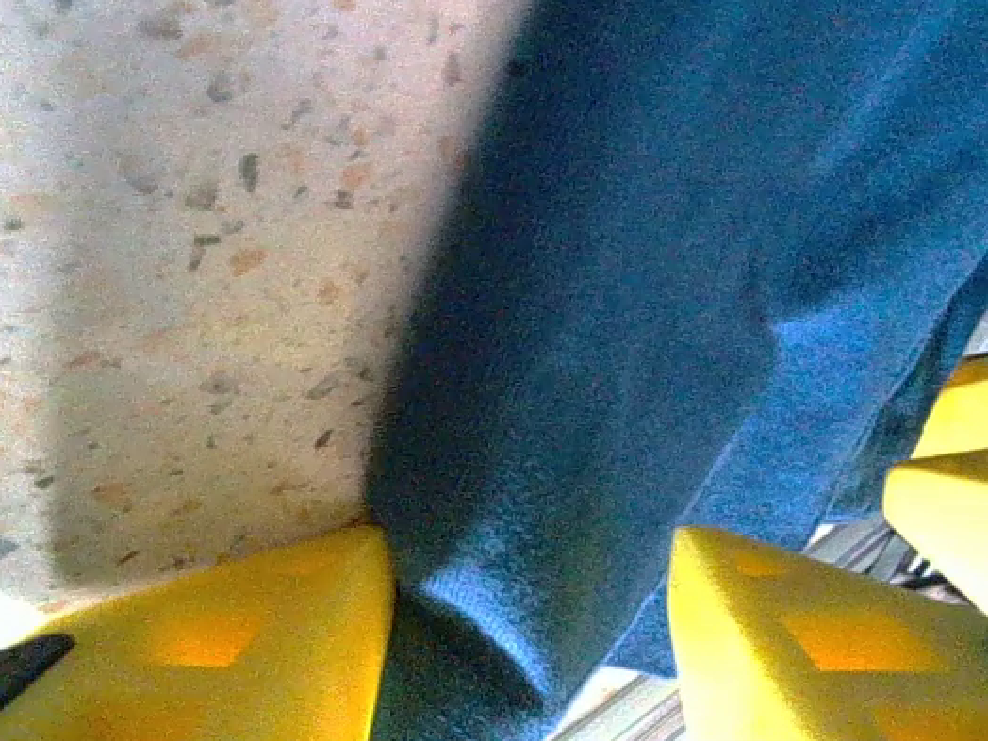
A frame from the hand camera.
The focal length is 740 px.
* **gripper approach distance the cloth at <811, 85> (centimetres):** 2.4
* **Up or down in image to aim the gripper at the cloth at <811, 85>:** up
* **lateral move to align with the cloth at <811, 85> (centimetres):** right by 3.4
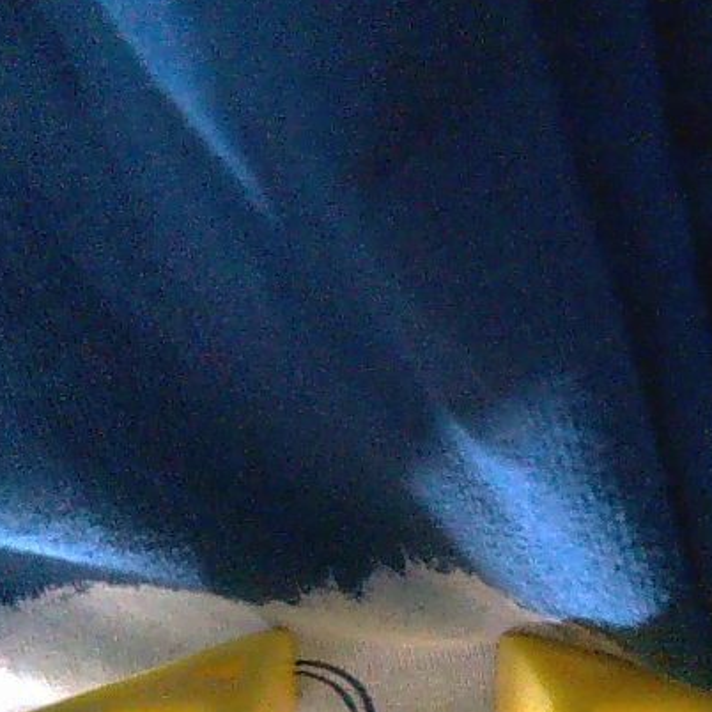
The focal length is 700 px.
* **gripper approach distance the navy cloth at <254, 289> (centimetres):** 0.7
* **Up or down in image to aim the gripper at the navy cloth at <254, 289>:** up
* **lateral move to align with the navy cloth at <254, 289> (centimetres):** left by 1.6
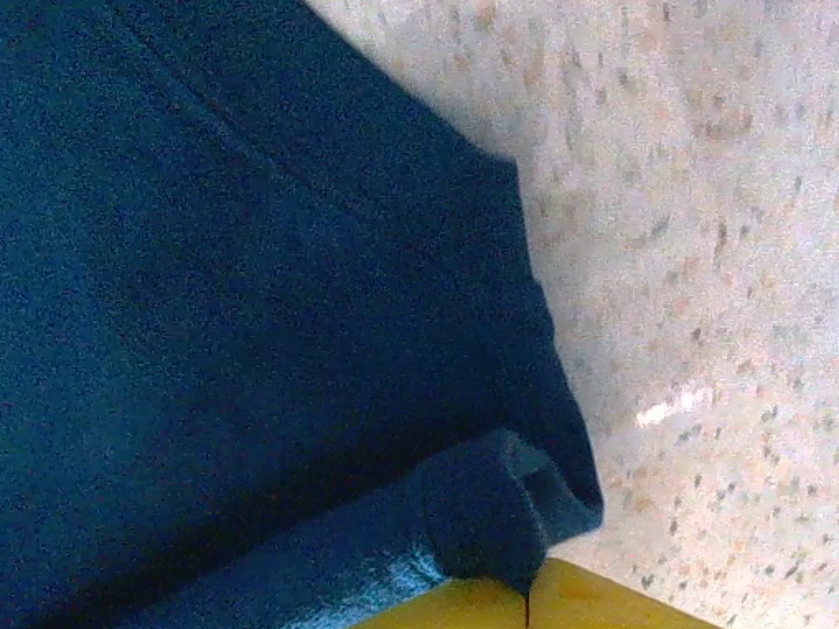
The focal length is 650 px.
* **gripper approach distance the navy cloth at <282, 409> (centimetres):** 4.3
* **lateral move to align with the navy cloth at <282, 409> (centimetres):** left by 4.9
